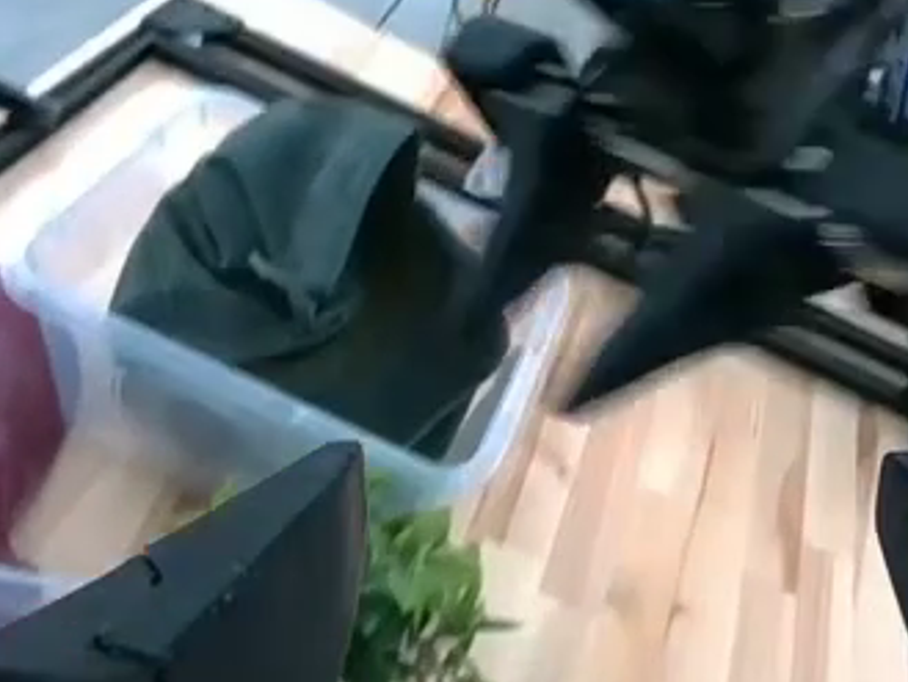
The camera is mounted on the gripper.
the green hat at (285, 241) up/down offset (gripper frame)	0.062 m down
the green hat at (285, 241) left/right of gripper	left
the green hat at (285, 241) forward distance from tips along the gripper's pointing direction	0.367 m
